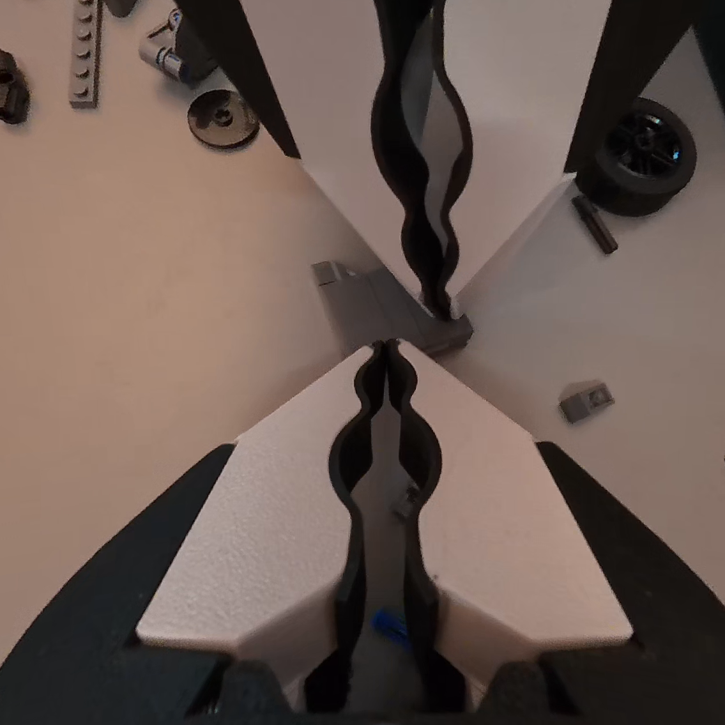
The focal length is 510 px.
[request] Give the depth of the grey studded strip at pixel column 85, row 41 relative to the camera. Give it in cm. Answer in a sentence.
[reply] Seen from the camera, the grey studded strip at pixel column 85, row 41 lies at a depth of 19.6 centimeters.
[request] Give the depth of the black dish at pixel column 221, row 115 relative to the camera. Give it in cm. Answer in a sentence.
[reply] Seen from the camera, the black dish at pixel column 221, row 115 lies at a depth of 19.1 centimeters.
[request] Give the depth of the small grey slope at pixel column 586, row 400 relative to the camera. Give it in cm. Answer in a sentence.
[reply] Seen from the camera, the small grey slope at pixel column 586, row 400 lies at a depth of 16.0 centimeters.
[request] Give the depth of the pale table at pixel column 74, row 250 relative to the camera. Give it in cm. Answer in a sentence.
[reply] Seen from the camera, the pale table at pixel column 74, row 250 lies at a depth of 17.3 centimeters.
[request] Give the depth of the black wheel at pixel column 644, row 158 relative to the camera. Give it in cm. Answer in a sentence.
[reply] Seen from the camera, the black wheel at pixel column 644, row 158 lies at a depth of 18.5 centimeters.
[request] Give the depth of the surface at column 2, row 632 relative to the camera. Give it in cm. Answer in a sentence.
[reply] Seen from the camera, the surface at column 2, row 632 lies at a depth of 13.6 centimeters.
